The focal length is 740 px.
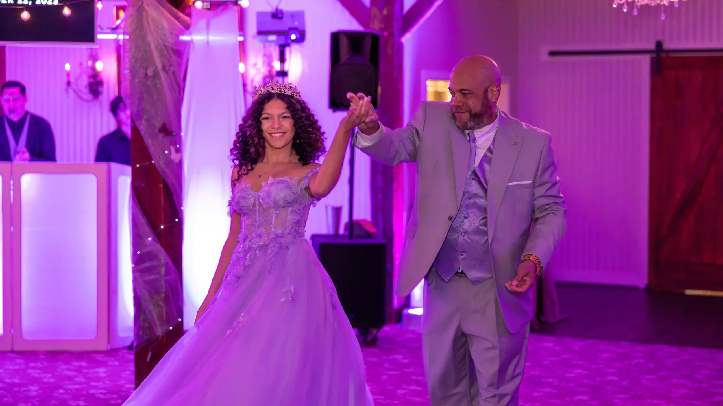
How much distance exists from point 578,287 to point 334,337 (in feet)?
20.5

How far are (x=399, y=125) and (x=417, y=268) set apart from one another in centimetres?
339

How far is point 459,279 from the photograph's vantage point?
9.16 feet

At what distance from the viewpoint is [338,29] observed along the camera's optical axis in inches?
254

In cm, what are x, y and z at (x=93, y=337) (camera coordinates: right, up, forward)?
(-186, -93, 512)

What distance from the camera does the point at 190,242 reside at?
5215 mm

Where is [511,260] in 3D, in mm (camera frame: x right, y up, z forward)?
(567, -217, 2789)

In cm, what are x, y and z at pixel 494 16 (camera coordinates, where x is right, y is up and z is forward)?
(146, 206, 814)

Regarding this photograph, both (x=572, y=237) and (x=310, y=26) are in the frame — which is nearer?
(x=310, y=26)

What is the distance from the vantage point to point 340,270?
17.5ft

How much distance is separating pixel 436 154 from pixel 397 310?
3.57m

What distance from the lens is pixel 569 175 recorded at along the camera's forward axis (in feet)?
28.1

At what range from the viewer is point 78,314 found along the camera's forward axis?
16.8 ft

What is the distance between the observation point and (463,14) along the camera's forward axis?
24.6ft

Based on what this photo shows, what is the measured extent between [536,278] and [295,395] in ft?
3.10

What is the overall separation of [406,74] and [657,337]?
9.71 feet

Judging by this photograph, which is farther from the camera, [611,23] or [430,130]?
[611,23]

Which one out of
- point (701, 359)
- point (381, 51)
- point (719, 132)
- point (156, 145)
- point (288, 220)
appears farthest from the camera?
point (719, 132)

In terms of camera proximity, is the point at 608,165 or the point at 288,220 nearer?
the point at 288,220

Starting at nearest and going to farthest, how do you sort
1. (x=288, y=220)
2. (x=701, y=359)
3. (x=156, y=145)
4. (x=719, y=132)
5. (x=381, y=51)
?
(x=288, y=220)
(x=156, y=145)
(x=701, y=359)
(x=381, y=51)
(x=719, y=132)

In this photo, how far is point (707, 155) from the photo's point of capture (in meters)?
8.00

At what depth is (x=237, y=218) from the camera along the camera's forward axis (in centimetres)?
290

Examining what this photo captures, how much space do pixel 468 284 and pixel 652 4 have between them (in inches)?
158
